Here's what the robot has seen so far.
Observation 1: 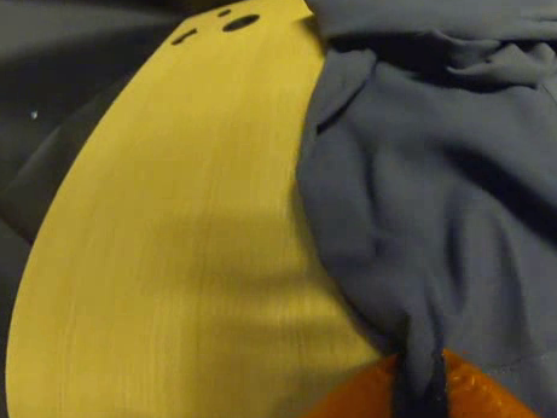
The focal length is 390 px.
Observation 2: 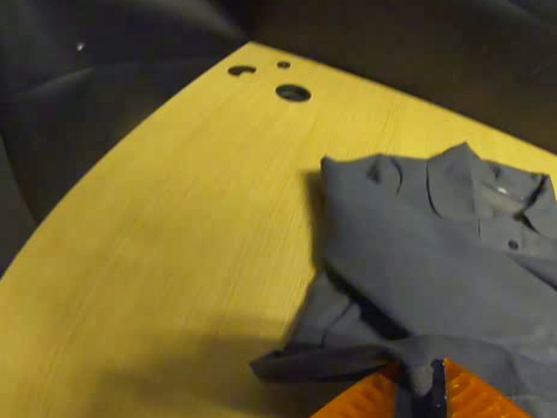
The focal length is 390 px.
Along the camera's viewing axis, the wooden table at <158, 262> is 337 mm out.
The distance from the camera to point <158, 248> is 348 mm.
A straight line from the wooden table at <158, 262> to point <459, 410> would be 292 mm long.
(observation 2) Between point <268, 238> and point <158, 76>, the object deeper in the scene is point <158, 76>.
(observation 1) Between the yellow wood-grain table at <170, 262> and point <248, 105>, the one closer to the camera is the yellow wood-grain table at <170, 262>.
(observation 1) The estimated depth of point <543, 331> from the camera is 113 mm.
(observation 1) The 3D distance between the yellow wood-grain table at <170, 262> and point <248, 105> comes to 164 mm.
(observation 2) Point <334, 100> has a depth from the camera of 579 mm.
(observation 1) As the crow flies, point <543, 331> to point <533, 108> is 158 mm.
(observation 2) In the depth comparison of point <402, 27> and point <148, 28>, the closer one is point <402, 27>.
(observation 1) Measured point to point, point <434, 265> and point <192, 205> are 158 mm apart.
